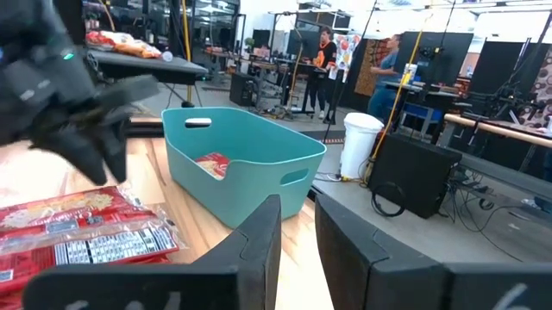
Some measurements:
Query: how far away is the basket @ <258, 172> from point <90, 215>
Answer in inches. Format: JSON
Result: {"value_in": 8.2}
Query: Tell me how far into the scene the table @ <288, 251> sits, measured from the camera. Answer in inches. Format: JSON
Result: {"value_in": 15.0}
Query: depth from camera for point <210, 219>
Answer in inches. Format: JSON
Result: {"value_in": 16.6}
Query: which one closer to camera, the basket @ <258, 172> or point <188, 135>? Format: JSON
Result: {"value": "basket @ <258, 172>"}
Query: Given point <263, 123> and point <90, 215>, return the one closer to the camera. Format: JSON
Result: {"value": "point <90, 215>"}
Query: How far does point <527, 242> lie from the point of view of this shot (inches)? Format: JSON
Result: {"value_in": 88.5}
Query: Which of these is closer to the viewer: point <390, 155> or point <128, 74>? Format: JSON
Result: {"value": "point <128, 74>"}
